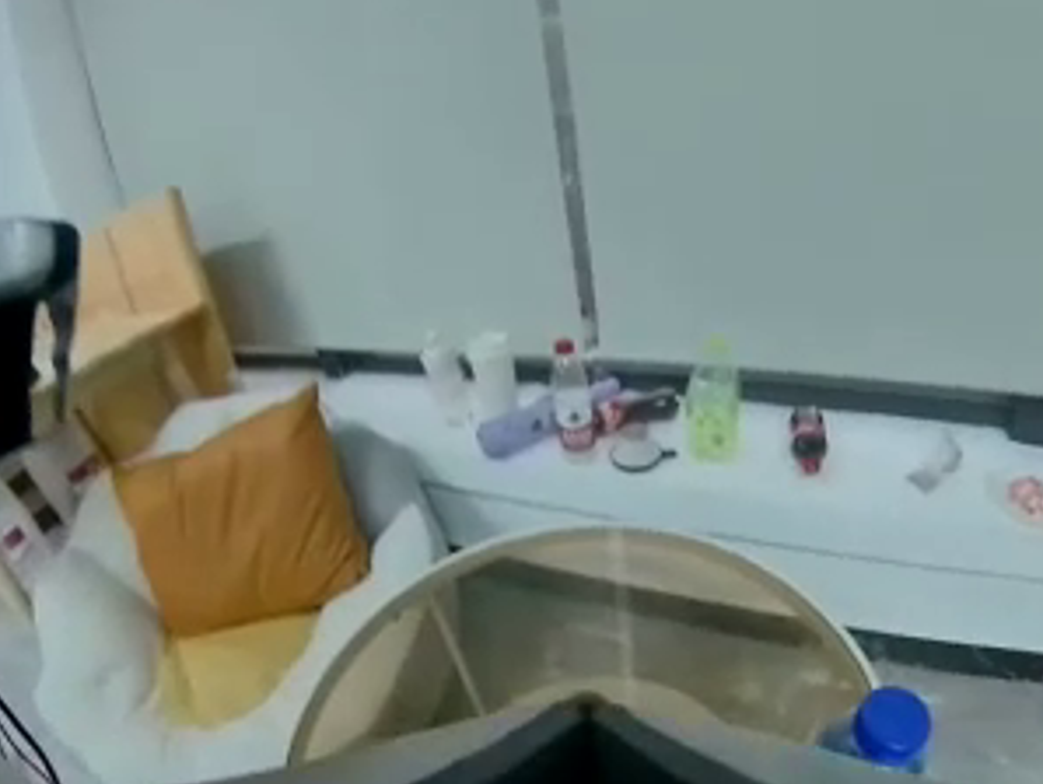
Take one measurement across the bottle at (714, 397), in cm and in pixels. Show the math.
Actual size ≈ 19.8 cm
Endpoints: (714, 341), (714, 460)
Size in pixels = 460 - 341 = 119 px
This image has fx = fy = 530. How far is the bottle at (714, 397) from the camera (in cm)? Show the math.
Depth = focal length * actual size / size in pixels = 530 * 19.8 / 119 = 88.2 cm
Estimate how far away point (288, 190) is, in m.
1.093
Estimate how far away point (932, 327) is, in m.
0.773
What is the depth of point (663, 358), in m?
0.996
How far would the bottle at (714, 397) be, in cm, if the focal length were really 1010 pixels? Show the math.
Depth = focal length * actual size / size in pixels = 1010 * 19.8 / 119 = 168.1 cm
